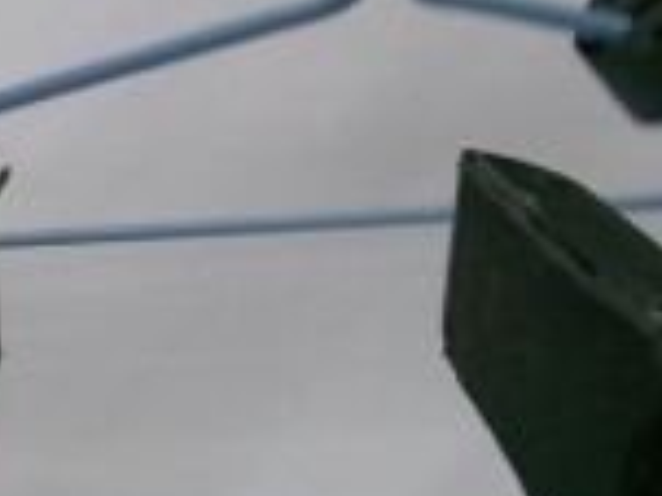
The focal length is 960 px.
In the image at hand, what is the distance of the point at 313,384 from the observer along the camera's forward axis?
10.71 inches

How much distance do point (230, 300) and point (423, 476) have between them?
7.4cm

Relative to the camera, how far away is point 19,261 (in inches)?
11.47

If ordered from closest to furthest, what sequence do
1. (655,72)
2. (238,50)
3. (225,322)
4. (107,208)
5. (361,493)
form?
(655,72)
(361,493)
(225,322)
(107,208)
(238,50)

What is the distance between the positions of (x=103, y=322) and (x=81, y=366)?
0.017 meters

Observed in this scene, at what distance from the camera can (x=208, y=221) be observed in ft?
1.019

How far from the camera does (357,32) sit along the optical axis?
0.390m

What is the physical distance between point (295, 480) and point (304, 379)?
1.22 inches

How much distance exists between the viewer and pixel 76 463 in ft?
0.808

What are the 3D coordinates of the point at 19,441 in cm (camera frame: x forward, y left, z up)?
(24.9, 8.3, -5.2)

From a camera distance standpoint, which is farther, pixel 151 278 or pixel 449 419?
pixel 151 278

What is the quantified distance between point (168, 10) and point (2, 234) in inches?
5.58

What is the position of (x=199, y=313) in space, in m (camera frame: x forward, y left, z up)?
(0.284, 0.040, -0.020)

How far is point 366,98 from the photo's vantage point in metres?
0.360

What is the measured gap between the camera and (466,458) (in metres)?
0.261

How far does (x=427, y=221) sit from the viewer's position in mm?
319

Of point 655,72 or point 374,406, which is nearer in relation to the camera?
point 655,72

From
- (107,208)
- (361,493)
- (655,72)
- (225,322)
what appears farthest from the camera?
(107,208)

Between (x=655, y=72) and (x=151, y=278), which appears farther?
(x=151, y=278)

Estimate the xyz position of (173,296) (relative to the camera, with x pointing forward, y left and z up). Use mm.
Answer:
(288, 48, -15)

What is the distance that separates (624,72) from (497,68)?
19.8 cm

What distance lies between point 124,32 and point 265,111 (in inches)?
3.00

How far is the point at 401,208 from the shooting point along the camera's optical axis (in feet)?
1.049
